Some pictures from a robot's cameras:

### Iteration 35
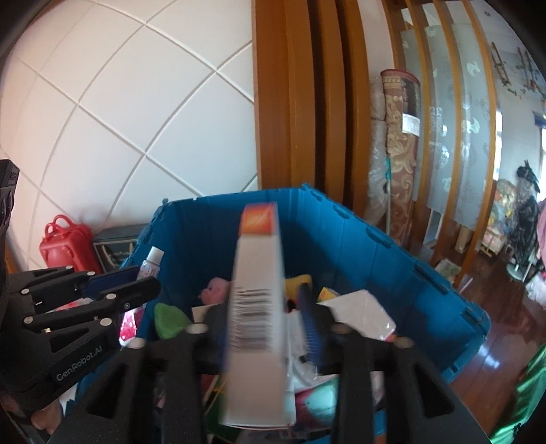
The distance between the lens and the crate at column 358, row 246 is thirty-five centimetres.
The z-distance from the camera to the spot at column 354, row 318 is thirteen centimetres.
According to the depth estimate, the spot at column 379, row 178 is eighty-five centimetres from the camera.
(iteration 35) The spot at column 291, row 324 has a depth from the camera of thirteen centimetres.

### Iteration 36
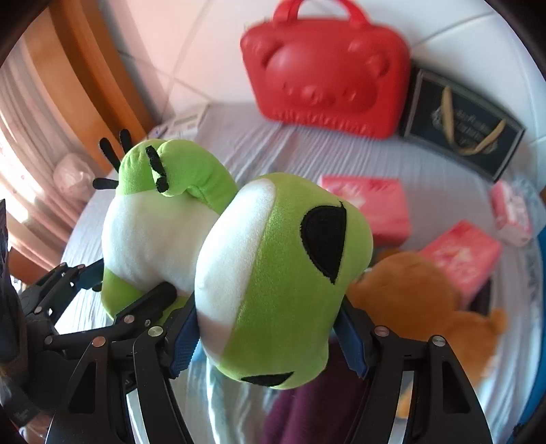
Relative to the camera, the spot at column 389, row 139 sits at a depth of thirty-five centimetres.
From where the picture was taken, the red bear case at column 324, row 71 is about twenty-five centimetres away.
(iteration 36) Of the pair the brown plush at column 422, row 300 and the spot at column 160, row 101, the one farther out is the spot at column 160, row 101.
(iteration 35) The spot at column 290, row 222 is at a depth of sixty-two centimetres.
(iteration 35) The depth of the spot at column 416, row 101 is sixty-nine centimetres.
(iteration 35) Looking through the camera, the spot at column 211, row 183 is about eighty centimetres away.
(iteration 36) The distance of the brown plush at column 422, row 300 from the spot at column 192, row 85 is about seventy centimetres.
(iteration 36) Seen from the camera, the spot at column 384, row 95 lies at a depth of twenty-four centimetres.
